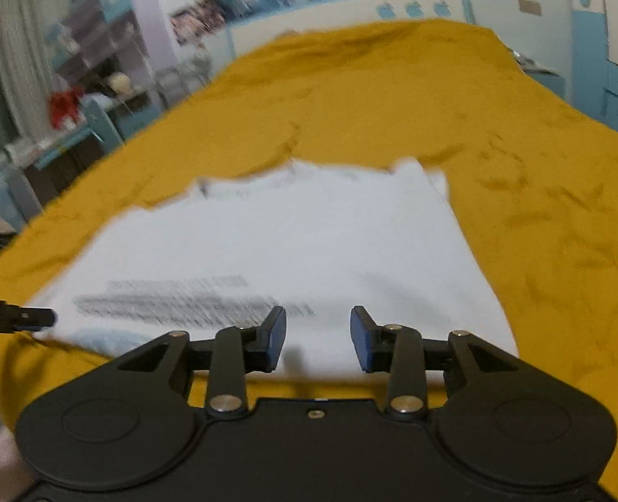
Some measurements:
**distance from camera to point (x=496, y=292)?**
around 0.179 metres

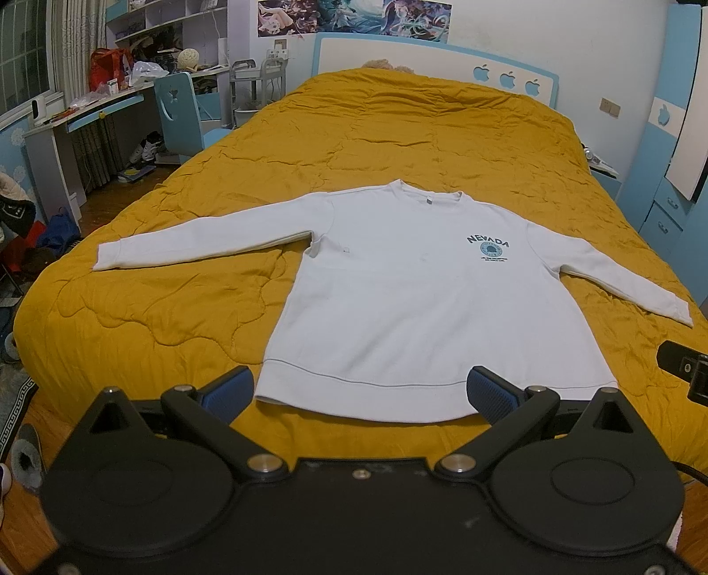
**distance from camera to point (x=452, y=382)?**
around 0.354 metres

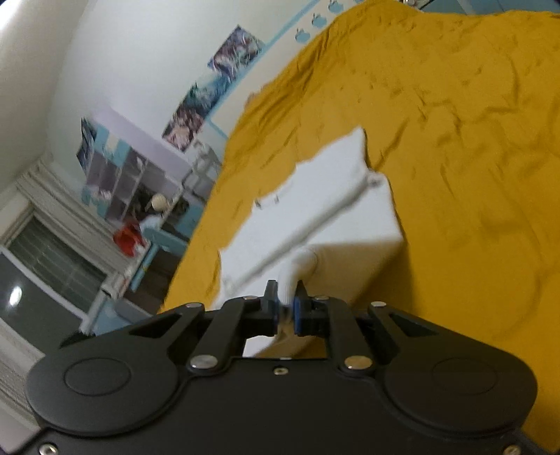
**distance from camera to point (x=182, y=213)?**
around 2.128 metres

